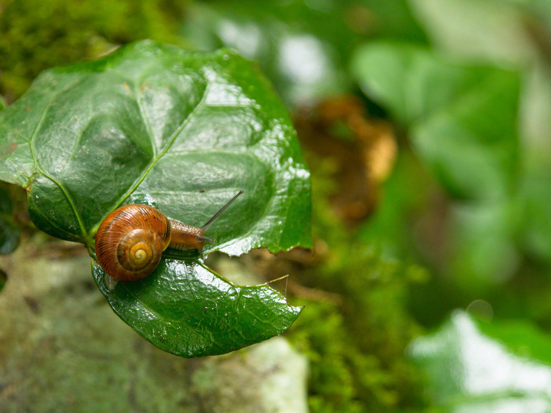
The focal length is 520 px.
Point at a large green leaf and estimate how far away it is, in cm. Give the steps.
Pixel: (160, 160)
Edges: (24, 97), (307, 244)
Span in the image = sqrt((307 - 24)**2 + (244 - 97)**2) = 319 px
Actual span ~ 7.3 cm
Depth = focal length * actual span / span in the image = 520 * 7.3 / 319 = 11.9 cm
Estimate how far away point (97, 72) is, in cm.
12.5
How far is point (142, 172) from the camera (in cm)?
11.9
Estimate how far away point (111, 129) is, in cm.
11.8
